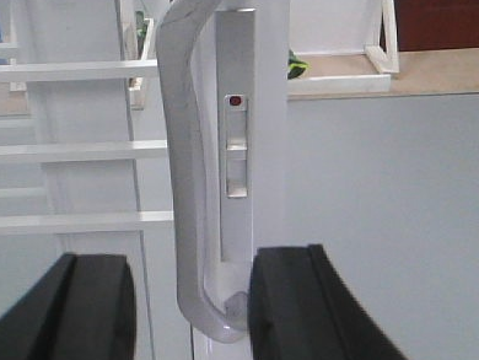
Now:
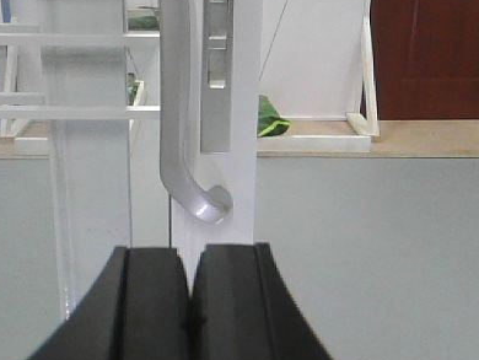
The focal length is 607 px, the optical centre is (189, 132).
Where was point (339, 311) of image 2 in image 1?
[361, 275]
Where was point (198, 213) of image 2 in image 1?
[219, 337]
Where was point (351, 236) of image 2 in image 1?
[372, 189]
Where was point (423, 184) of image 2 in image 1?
[445, 126]
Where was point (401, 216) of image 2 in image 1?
[422, 164]
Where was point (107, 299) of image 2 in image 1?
on the gripper
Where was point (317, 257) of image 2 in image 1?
[337, 214]
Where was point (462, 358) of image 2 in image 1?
out of view
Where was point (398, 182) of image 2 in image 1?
[419, 124]
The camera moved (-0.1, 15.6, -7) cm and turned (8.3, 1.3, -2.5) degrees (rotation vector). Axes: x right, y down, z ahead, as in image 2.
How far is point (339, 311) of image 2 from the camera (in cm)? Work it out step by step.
Same point in image 1: (361, 275)
Lens distortion: small
Without the rotation = (361, 275) rotated by (-8.3, -1.3, 2.5) degrees = (345, 378)
Disparity in y = 378 - 311 = 67 px
Pixels from centre = 378 - 132 = 246 px
Depth = (focal length · move down - pixels from centre · move ahead) / disparity = (607 · 15.6 - 246 · (-7)) / 67 = (9469.2 - (-1722)) / 67 = 11191.2 / 67 = 167.0 cm
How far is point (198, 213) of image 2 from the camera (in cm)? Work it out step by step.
Same point in image 1: (219, 337)
Lens distortion: small
Without the rotation = (219, 337) rotated by (-8.3, -1.3, 2.5) degrees = (195, 441)
Disparity in y = 441 - 213 = 228 px
Pixels from centre = 441 - 132 = 309 px
Depth = (focal length · move down - pixels from centre · move ahead) / disparity = (607 · 15.6 - 309 · (-7)) / 228 = (9469.2 - (-2163)) / 228 = 11632.2 / 228 = 51.0 cm
